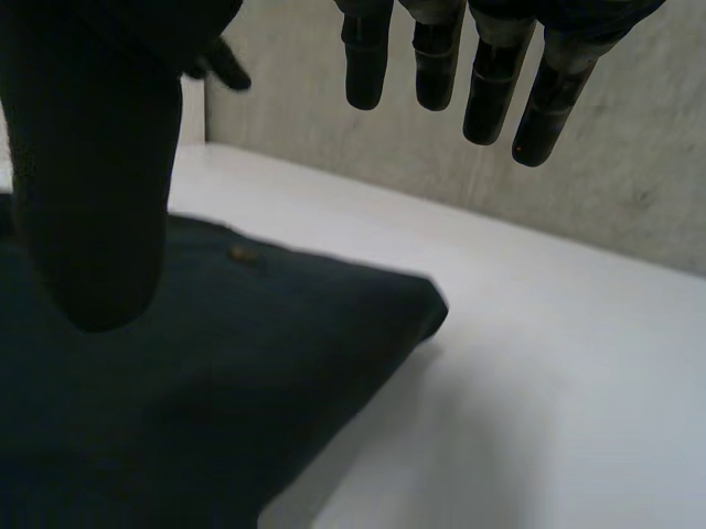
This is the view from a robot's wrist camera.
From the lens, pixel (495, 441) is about 0.239m away.
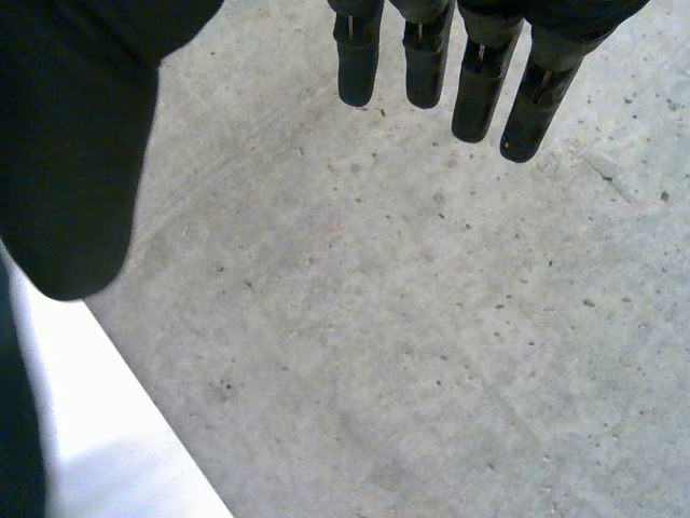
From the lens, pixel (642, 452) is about 0.433m away.
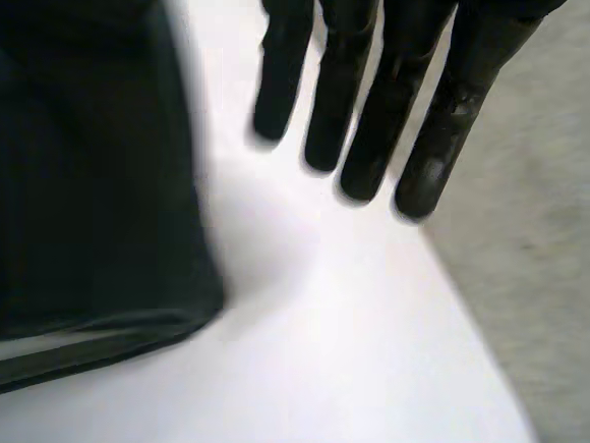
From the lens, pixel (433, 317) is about 0.483m away.
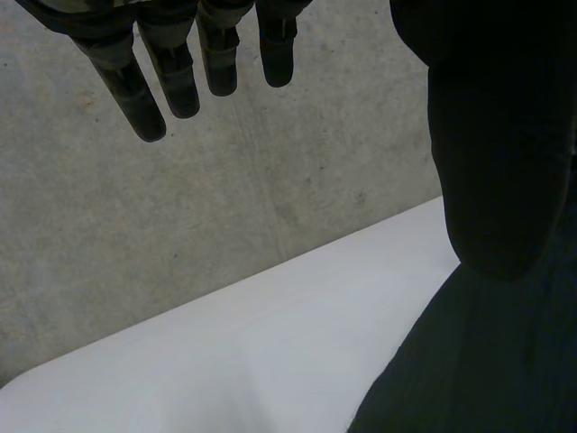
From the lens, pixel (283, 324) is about 0.552m away.
